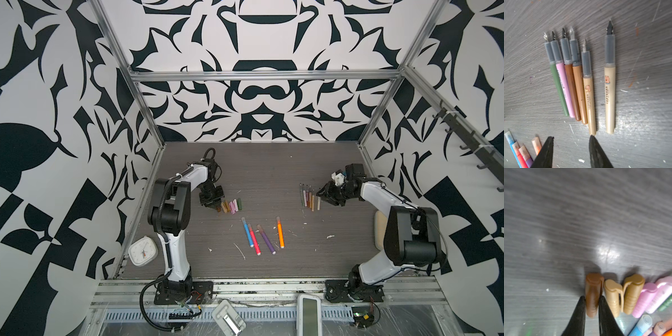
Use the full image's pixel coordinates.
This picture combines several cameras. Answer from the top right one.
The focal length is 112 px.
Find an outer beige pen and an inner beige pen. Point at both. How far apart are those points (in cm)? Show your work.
Outer beige pen: pixel (609, 98), depth ≈ 12.8 cm
Inner beige pen: pixel (589, 101), depth ≈ 14.5 cm
Offset across the image ≈ 2.1 cm
Depth offset = 14.5 - 12.8 = 1.7 cm
Total distance = √(offset across the image² + depth offset²) = √(2.1² + 1.7²) = 2.7 cm
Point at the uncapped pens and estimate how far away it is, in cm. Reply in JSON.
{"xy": [572, 89], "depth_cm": 15.7}
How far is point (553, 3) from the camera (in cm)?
15.5
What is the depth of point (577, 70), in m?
0.144
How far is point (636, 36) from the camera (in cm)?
10.9
